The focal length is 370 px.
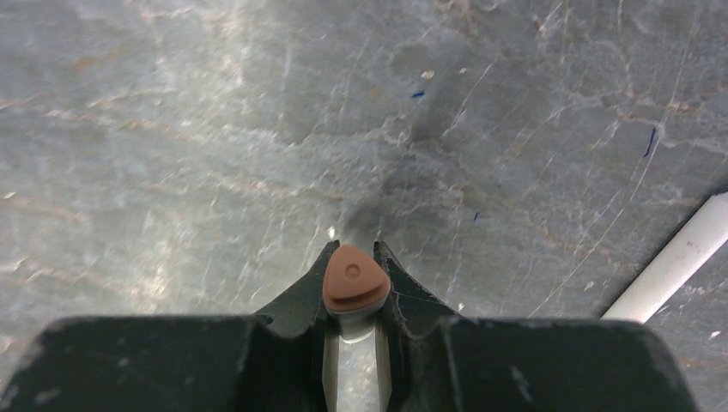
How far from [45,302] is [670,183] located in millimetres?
295

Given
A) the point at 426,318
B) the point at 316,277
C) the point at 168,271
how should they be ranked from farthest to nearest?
1. the point at 168,271
2. the point at 316,277
3. the point at 426,318

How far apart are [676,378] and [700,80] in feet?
0.451

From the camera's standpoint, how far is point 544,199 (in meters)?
0.147

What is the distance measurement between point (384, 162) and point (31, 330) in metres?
0.219

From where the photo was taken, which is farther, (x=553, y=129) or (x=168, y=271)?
(x=168, y=271)

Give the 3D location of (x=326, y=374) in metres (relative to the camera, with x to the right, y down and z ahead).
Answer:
(-0.007, 0.033, 0.073)

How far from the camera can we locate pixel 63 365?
0.031 m

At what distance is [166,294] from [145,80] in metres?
0.106

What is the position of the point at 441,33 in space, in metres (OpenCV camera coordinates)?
(0.026, -0.056, 0.120)

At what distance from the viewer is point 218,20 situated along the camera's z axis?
122 millimetres

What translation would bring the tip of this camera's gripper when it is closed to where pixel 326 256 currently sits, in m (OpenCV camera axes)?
(-0.010, -0.001, -0.027)

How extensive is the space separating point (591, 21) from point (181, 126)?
14.6 cm

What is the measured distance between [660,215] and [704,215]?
0.044ft

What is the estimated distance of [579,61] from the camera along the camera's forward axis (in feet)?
0.398

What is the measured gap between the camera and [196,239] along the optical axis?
167 millimetres

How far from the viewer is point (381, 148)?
0.141 m

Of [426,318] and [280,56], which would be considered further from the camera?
[280,56]

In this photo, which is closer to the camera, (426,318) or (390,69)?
(426,318)

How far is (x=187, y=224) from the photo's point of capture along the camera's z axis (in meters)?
0.163

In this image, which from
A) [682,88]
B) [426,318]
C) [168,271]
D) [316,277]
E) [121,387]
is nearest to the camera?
[121,387]

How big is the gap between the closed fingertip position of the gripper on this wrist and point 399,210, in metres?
0.023

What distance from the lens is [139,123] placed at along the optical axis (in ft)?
0.463

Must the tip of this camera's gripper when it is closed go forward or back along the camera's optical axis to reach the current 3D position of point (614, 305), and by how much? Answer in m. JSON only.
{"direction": "forward", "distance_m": 0.021}

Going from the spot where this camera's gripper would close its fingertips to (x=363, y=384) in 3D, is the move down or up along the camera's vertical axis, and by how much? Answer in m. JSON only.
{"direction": "down", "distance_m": 0.085}

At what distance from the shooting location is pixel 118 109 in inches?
5.46

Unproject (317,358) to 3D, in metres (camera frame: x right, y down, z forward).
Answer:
(-0.007, 0.025, 0.061)
